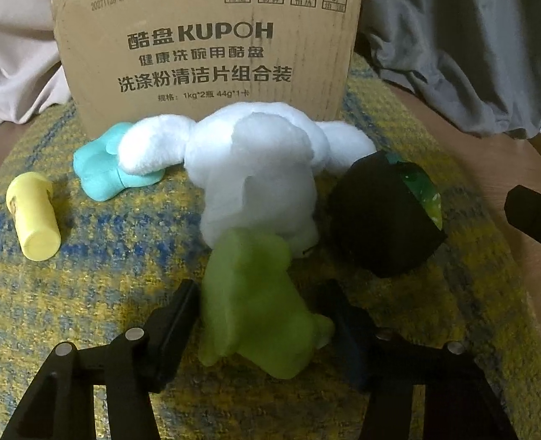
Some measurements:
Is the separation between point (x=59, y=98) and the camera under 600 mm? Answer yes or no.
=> yes
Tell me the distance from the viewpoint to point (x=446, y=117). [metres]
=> 0.290 m
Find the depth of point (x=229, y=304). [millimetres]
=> 79 mm
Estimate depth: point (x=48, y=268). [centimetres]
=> 11.9 cm
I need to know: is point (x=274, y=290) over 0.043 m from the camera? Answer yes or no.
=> yes
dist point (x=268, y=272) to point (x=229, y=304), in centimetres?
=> 1.9 cm
